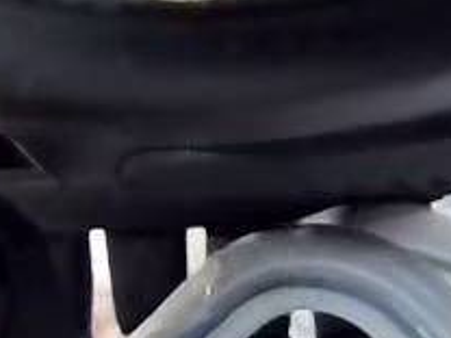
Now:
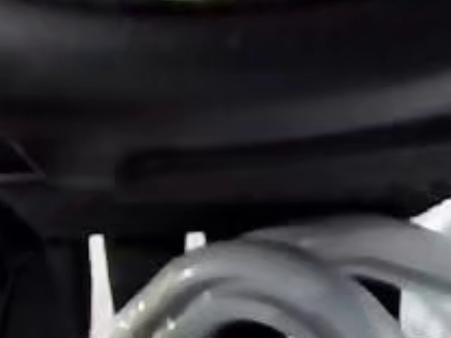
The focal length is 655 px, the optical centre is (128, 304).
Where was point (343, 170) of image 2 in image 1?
on the gripper
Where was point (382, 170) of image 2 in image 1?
on the gripper
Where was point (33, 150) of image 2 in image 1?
on the gripper
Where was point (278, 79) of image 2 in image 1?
on the gripper
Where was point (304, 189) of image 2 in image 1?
on the gripper
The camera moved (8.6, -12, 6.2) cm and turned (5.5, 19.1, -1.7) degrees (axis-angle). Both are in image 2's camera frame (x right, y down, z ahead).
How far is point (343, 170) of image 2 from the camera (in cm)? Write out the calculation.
In image 1: it moves with the camera, so can't triangulate
Depth by eye ≈ 6.6 cm
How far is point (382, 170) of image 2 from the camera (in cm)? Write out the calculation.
In image 1: it moves with the camera, so can't triangulate
Depth by eye ≈ 6.7 cm
